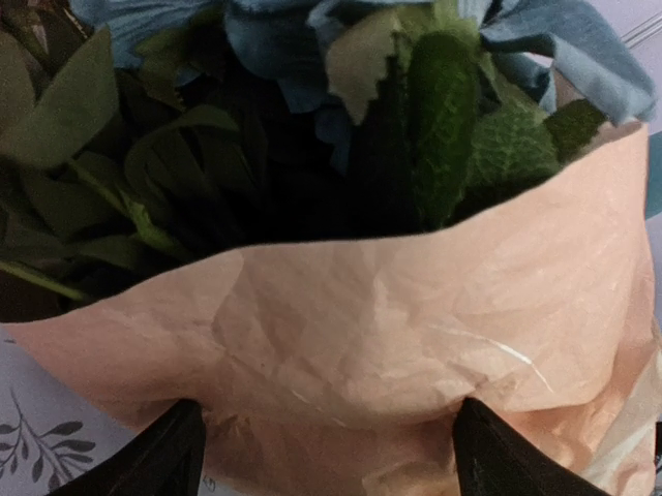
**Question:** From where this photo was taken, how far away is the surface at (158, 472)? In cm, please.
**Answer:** Roughly 6.4cm.

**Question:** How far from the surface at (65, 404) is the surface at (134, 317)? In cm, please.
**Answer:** About 6.3cm, straight-line.

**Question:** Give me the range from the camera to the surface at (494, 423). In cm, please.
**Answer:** Close to 7.4cm.

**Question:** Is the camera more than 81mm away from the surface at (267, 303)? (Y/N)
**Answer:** N

